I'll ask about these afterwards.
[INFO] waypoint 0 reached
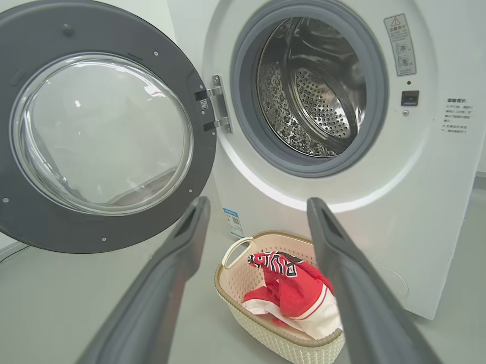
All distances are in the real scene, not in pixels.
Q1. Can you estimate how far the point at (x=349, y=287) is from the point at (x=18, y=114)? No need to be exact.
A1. About 46 centimeters.

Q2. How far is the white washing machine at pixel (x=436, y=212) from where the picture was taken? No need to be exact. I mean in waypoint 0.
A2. About 35 centimeters.

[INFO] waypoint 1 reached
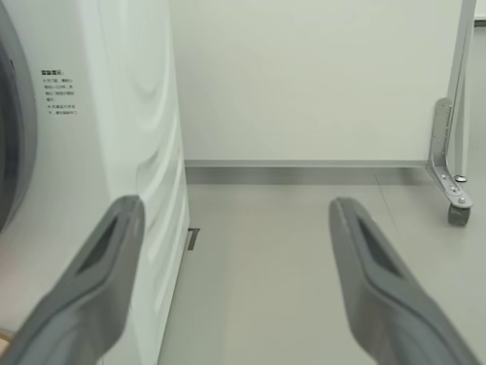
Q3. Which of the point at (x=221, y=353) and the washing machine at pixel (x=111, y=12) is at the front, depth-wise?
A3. The washing machine at pixel (x=111, y=12).

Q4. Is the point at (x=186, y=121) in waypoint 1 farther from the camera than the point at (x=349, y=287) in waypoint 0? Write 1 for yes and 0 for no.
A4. 1

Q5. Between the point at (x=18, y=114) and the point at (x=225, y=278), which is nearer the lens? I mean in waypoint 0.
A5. The point at (x=18, y=114).

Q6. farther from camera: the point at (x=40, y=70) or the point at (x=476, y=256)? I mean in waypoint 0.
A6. The point at (x=476, y=256).

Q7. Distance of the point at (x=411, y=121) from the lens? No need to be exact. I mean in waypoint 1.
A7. About 103 centimeters.

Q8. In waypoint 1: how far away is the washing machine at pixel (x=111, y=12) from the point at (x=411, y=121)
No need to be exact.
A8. About 76 centimeters.

